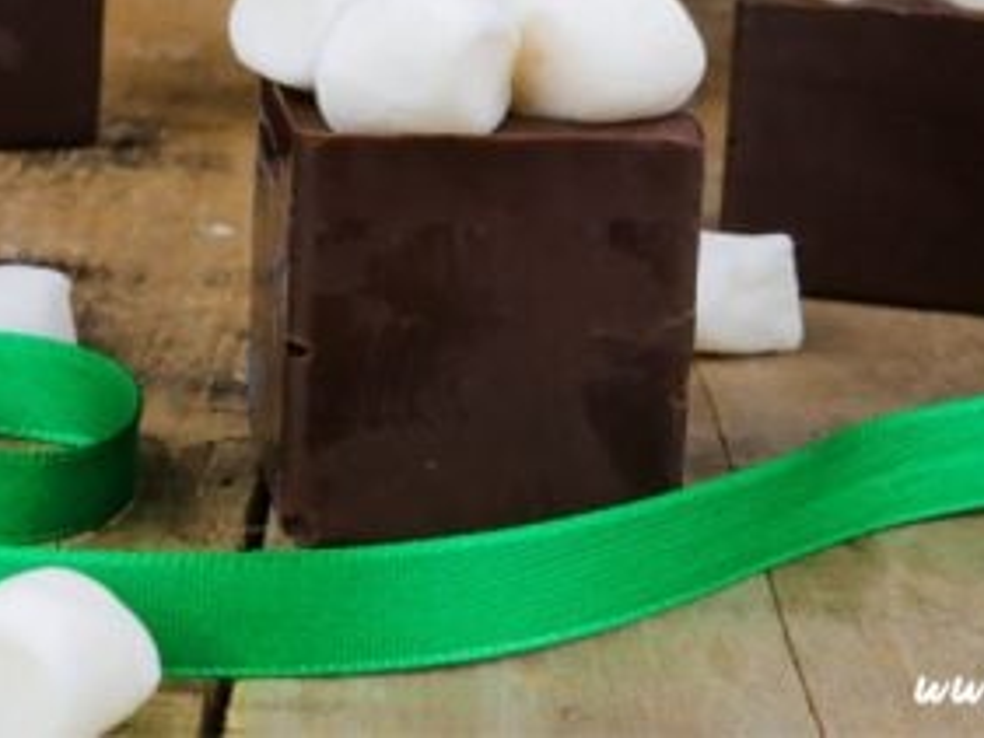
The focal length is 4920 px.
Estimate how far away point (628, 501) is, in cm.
34.4
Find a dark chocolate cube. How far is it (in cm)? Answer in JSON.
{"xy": [467, 320], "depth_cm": 34.1}
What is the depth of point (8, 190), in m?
0.42
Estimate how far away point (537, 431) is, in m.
0.34
